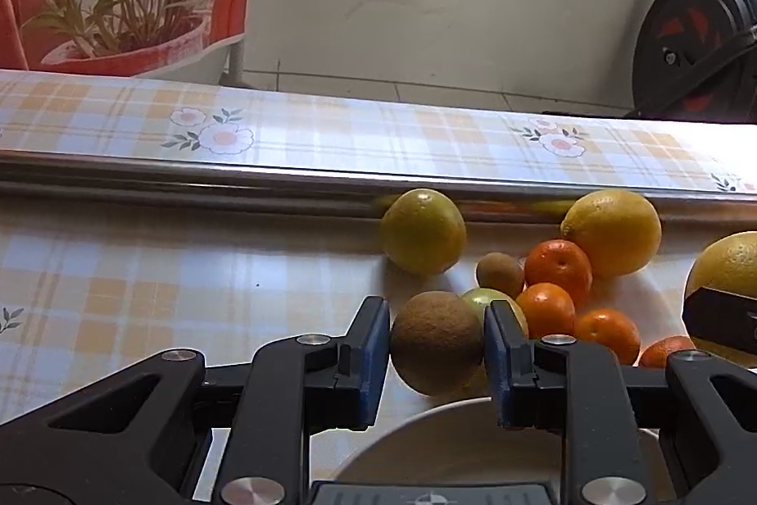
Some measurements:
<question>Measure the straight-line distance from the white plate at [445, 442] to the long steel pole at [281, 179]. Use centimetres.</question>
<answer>~17.9 cm</answer>
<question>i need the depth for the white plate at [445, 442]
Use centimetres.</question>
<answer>The depth is 23.8 cm.</answer>
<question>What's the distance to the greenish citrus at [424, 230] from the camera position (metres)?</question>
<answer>0.324 m, roughly.</answer>
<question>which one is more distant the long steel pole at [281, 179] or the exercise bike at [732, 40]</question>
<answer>The exercise bike, by depth.</answer>
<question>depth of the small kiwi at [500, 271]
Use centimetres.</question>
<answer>I'd estimate 33.4 cm.</answer>
